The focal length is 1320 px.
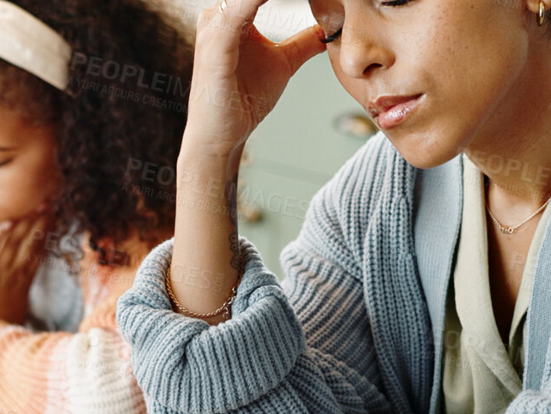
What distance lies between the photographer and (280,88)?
1112 millimetres

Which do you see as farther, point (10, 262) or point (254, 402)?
point (10, 262)

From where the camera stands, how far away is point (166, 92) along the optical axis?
150 cm

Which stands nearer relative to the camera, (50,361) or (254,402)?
(254,402)

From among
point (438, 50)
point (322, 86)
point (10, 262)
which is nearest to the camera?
point (438, 50)

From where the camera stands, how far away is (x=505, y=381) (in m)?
1.07

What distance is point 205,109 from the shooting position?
1.05 meters

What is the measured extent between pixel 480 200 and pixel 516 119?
9 centimetres

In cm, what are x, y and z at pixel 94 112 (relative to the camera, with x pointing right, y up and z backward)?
(-19, 10, -141)

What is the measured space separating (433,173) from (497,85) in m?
0.18

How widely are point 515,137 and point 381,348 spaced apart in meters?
0.22

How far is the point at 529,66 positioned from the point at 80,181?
1.86 feet

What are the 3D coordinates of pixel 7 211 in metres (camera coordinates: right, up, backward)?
(-0.29, 0.00, -1.42)

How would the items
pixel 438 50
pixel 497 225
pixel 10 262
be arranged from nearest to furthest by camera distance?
1. pixel 438 50
2. pixel 497 225
3. pixel 10 262

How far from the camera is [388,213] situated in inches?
43.8

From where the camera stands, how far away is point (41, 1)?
1.41 meters

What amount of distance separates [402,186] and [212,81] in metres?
0.19

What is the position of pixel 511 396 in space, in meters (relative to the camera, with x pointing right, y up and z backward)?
(0.19, -0.15, -1.09)

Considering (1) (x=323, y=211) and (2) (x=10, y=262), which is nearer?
(1) (x=323, y=211)

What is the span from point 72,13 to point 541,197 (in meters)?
0.58

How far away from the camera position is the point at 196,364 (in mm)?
952

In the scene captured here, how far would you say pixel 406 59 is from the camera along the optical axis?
0.94 meters

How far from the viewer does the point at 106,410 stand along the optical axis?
115 cm
